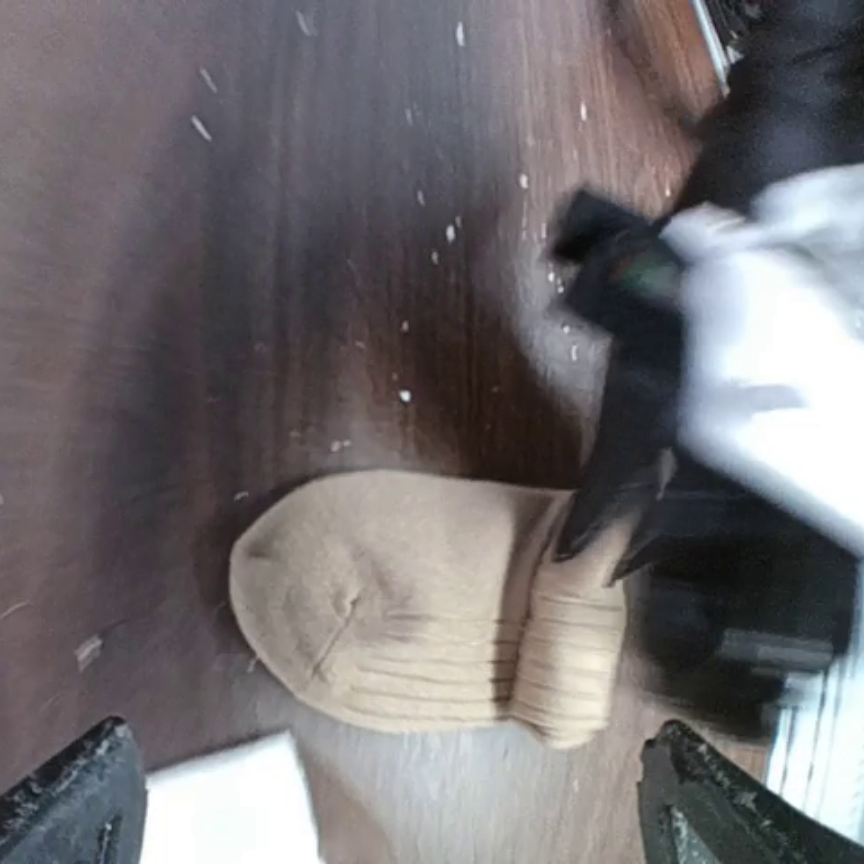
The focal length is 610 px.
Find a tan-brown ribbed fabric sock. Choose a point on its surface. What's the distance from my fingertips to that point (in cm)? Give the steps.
Where the fingertips would meet: at (393, 764), depth ≈ 9.3 cm
Tan-brown ribbed fabric sock: at (396, 594), depth ≈ 17.5 cm
Forward = object depth - fingertip depth = 17.5 - 9.3 = 8.2 cm
Right of the fingertips ≈ 0.2 cm
Down from the fingertips ≈ -1.0 cm
Straight-line distance = √(forward² + right² + down²) = √(8.2² + 0.2² + (-1.0)²) = 8.3 cm
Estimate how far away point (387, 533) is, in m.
0.177
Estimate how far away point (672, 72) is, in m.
0.269
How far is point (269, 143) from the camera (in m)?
0.180
